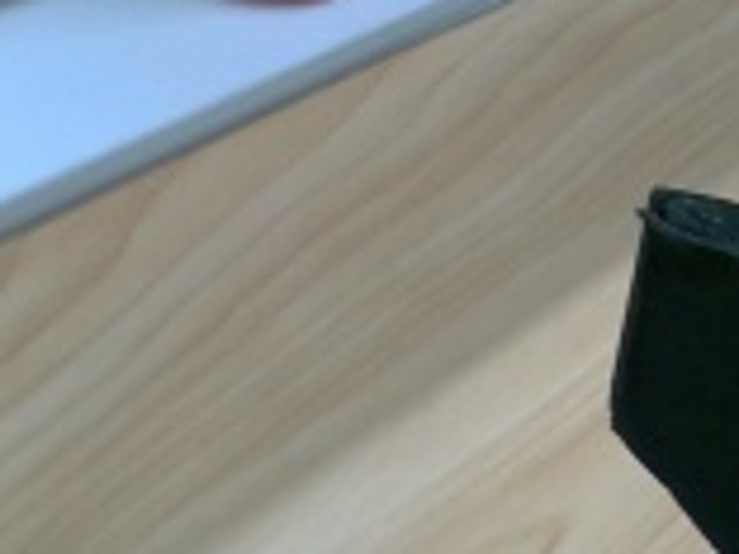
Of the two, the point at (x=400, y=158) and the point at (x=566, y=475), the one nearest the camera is the point at (x=566, y=475).
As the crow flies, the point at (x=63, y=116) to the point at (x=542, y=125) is fourteen centimetres.
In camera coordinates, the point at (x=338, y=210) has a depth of twenty-eight centimetres.
